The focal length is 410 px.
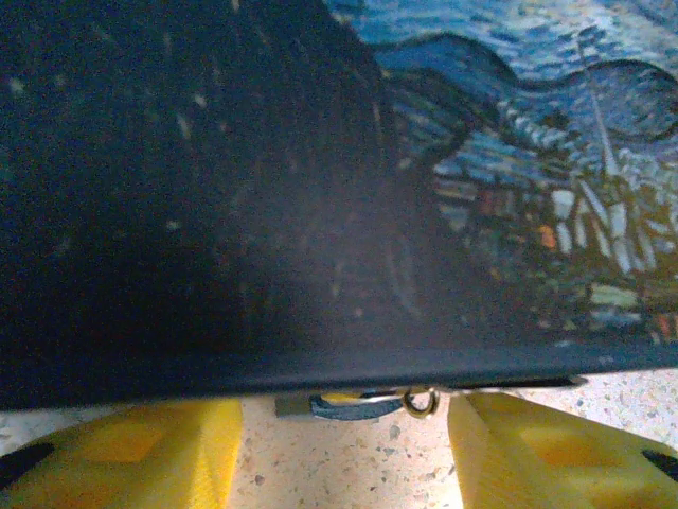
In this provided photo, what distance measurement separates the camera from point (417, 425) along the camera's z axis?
0.12 meters

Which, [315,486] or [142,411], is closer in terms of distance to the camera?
[142,411]

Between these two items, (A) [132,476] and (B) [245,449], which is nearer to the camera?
(A) [132,476]

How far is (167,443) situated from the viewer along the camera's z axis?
2.57 inches

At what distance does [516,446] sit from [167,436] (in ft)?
0.18

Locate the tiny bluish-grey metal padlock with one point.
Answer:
(350,406)

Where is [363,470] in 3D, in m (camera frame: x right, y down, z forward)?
(0.006, 0.056, 0.106)

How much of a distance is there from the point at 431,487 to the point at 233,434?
0.06 m

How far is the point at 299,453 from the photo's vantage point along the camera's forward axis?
10.1 cm

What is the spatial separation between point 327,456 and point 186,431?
0.152ft

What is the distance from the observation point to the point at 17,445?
0.08 meters

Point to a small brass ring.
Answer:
[421, 403]

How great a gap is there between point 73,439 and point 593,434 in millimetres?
85

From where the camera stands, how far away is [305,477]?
0.10 m

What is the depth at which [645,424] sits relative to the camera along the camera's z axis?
15.3 centimetres

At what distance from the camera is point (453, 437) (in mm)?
91

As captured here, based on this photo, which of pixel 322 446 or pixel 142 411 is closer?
pixel 142 411

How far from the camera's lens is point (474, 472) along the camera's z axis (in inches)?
3.05

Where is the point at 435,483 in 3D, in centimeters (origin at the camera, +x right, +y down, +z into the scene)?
(2.7, 6.3, 11.3)
